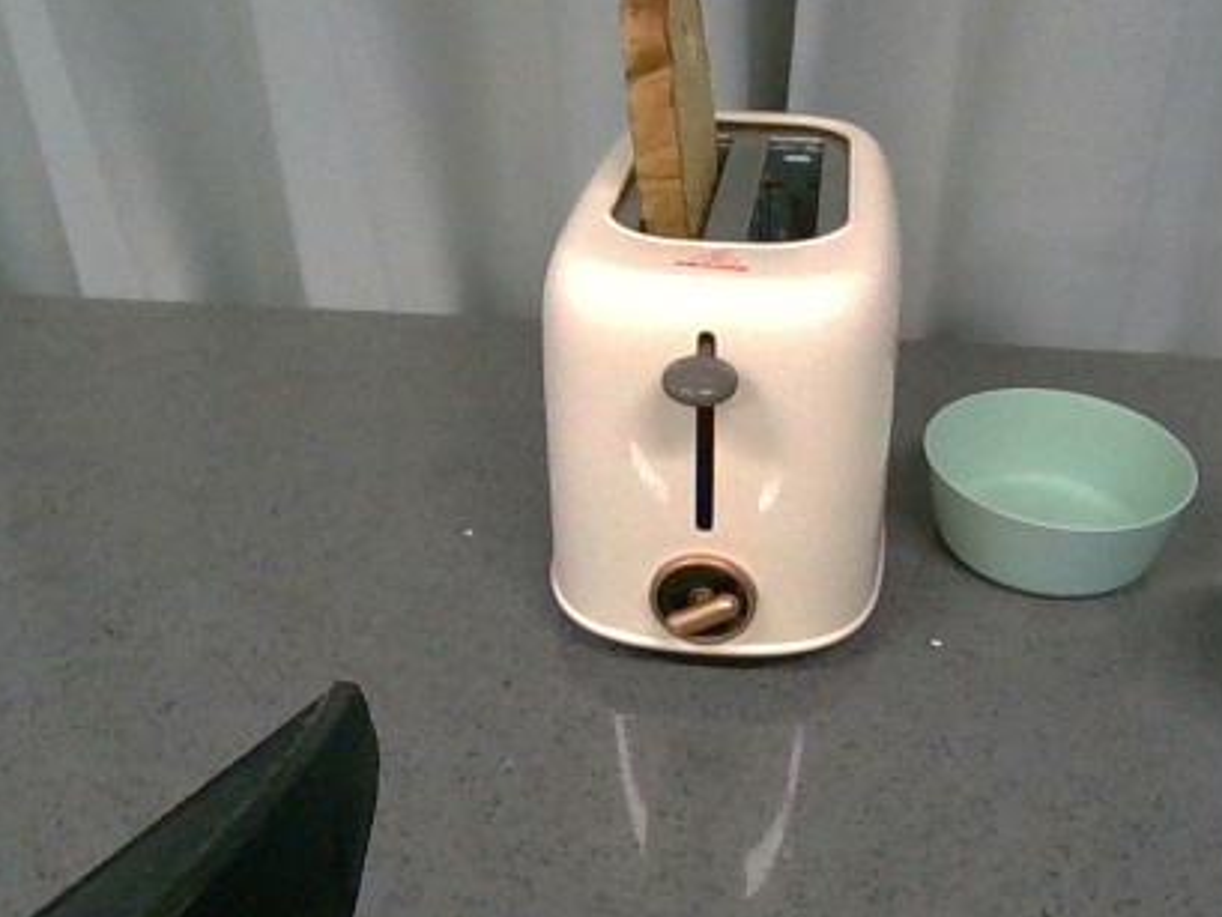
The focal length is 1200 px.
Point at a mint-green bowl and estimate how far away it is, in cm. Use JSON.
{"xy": [1065, 488], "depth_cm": 58.4}
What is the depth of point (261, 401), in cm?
66.0
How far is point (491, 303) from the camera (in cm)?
75.7
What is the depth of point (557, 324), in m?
0.407
